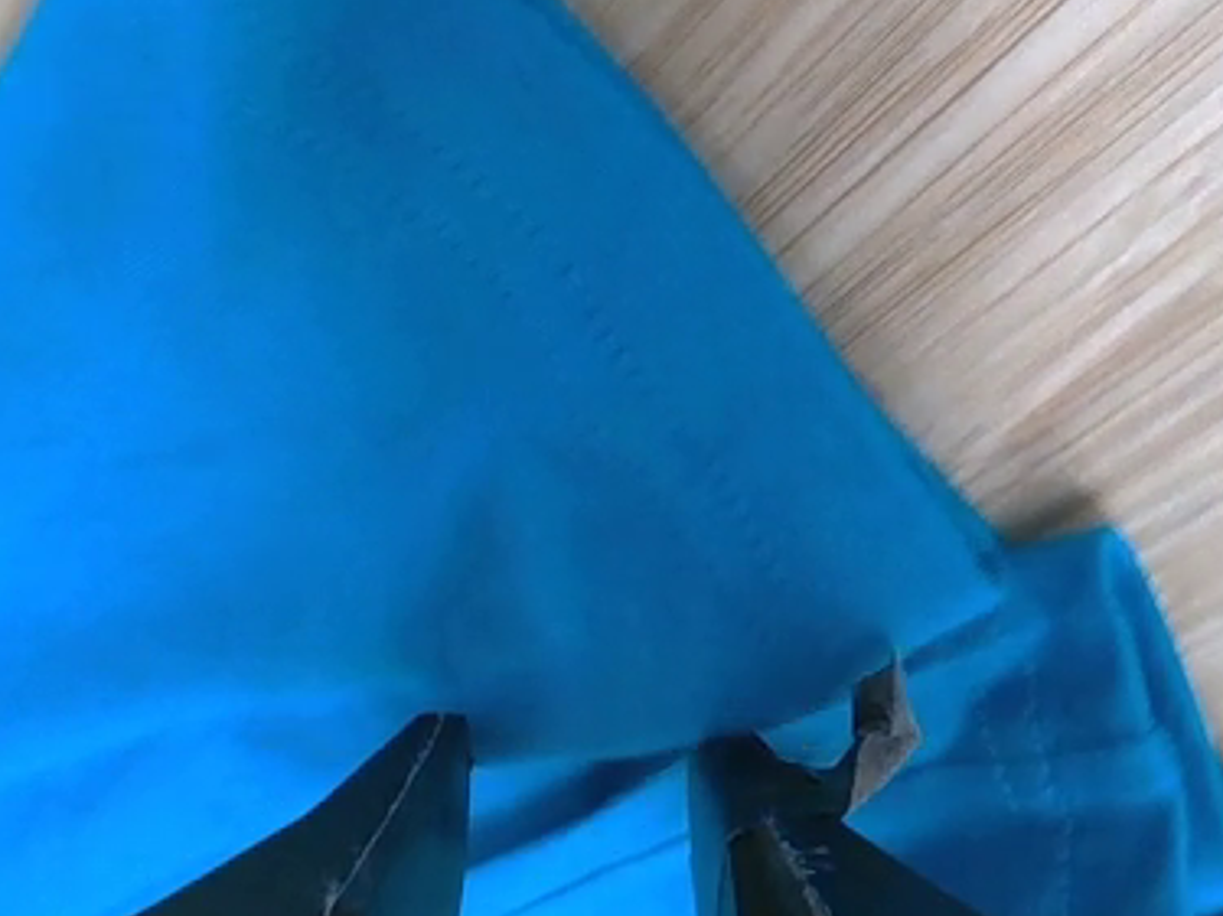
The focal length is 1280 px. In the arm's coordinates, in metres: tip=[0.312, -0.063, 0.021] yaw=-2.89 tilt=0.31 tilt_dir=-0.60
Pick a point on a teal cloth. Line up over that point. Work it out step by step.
Teal cloth: pixel (298, 366)
Spot straight below the gripper: (586, 710)
Offset right in the picture ≈ -0.032 m
Offset up in the picture ≈ 0.041 m
Picture right, in the arm's axes = (cos(yaw), sin(yaw)) = (cos(-2.89), sin(-2.89)) = (-0.969, -0.249)
Picture up, in the arm's axes = (-sin(yaw), cos(yaw)) = (0.249, -0.969)
Move = offset right × picture right + offset up × picture up = -0.032 × (-0.969, -0.249) + 0.041 × (0.249, -0.969) = (0.041, -0.032) m
Target = tip + move = (0.312, -0.063) + (0.041, -0.032) = (0.353, -0.095) m
Length of the move = √(0.041² + (-0.032)²) = 0.052 m
Lined up to begin with (within 0.02 m)? 0.052 ≥ 0.02, so no
